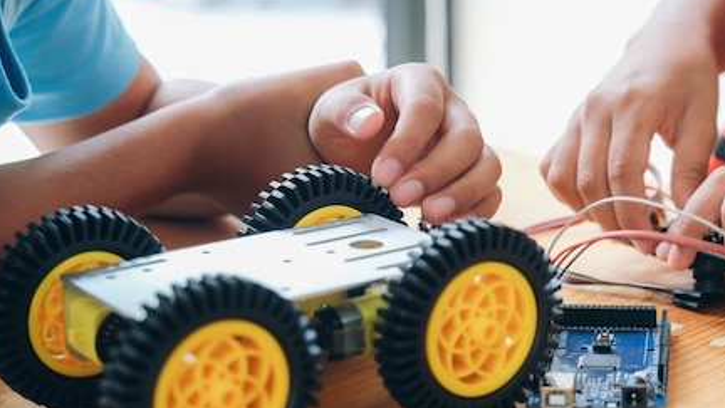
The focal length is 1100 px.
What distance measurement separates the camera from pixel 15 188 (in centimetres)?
79

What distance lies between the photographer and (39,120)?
42.4 inches

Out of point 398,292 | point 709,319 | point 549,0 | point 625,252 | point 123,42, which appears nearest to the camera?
point 398,292

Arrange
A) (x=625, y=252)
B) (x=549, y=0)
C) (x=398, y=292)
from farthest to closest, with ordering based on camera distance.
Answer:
1. (x=549, y=0)
2. (x=625, y=252)
3. (x=398, y=292)

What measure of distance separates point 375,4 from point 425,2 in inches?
3.8

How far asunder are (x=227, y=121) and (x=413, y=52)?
1294 millimetres

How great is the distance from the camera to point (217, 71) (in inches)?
81.6

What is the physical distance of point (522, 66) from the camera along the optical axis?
209 cm

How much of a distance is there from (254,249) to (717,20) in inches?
24.6

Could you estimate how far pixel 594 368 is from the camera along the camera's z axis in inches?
22.9

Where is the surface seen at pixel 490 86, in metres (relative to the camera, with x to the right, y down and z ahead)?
(0.25, -0.23, 2.17)

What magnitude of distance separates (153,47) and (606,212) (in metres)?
1.32

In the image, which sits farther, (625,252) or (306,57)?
(306,57)

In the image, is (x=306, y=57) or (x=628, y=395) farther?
(x=306, y=57)

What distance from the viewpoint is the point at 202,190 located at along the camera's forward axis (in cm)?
91

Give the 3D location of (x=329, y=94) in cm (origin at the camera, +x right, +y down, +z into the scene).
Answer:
(-3, -9, 87)

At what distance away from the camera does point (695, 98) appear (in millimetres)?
866

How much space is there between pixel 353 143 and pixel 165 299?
43 centimetres

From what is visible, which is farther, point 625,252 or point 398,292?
point 625,252

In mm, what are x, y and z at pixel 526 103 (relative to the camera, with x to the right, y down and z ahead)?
(313, -193, 2097)

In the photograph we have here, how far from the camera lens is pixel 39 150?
3.77 ft

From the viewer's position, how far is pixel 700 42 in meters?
0.91

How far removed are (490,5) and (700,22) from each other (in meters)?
1.17
